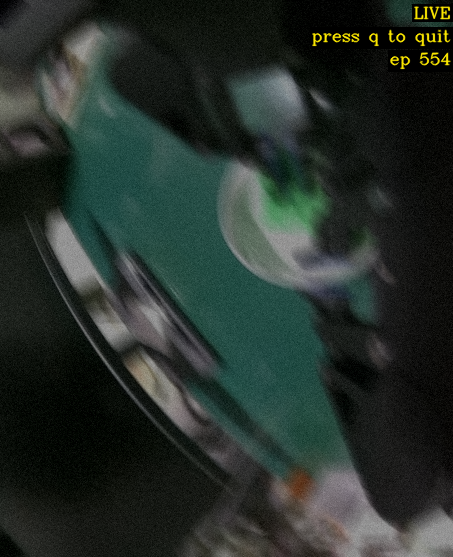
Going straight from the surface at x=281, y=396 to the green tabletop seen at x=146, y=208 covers 317 millimetres.
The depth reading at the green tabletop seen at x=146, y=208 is 327 millimetres.
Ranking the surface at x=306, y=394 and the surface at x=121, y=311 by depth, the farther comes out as the surface at x=121, y=311.
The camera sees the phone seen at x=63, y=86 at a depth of 319 millimetres.
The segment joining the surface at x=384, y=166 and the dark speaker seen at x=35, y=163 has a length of 535 millimetres.
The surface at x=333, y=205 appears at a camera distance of 89 millimetres.
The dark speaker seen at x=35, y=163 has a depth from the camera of 334 millimetres.
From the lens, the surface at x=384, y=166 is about 56 millimetres away.
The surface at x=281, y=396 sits 327 millimetres from the camera.
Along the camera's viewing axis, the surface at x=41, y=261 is 310 millimetres out.
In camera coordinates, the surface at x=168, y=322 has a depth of 364 millimetres.
